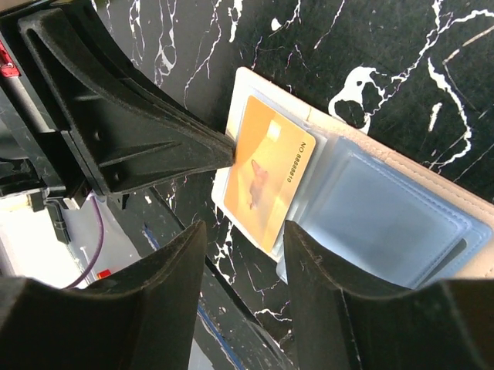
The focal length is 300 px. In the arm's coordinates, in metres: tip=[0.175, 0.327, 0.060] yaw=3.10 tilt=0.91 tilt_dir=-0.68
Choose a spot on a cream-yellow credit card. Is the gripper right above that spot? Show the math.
Cream-yellow credit card: at (273, 152)
Going straight down, the gripper lands at: (289, 207)
Gap right in the picture ≈ -0.013 m
Gap up in the picture ≈ 0.029 m
Picture right, in the arm's axes = (cos(yaw), sin(yaw)) = (cos(3.10), sin(3.10)) = (-0.999, 0.042)
Picture up, in the arm's axes = (-sin(yaw), cos(yaw)) = (-0.042, -0.999)
Move = gap right × picture right + gap up × picture up = -0.013 × (-0.999, 0.042) + 0.029 × (-0.042, -0.999) = (0.012, -0.030) m
New position = tip + move = (0.175, 0.327) + (0.012, -0.030) = (0.187, 0.297) m
Length of the move = √(0.012² + (-0.030)²) = 0.032 m
Lined up (within 0.02 m)? 0.032 ≥ 0.02, so no
